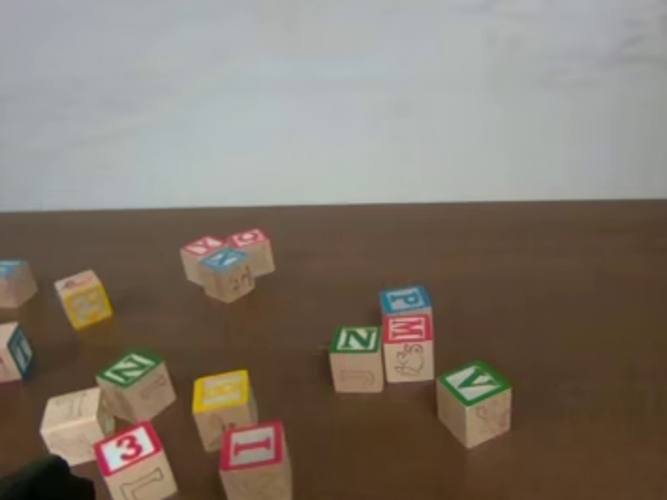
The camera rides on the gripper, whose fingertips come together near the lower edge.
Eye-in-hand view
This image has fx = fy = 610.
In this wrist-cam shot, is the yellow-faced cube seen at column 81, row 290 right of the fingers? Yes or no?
no

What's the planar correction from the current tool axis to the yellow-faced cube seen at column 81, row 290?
left 228 mm, down 137 mm

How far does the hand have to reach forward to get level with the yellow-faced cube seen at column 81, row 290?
347 mm

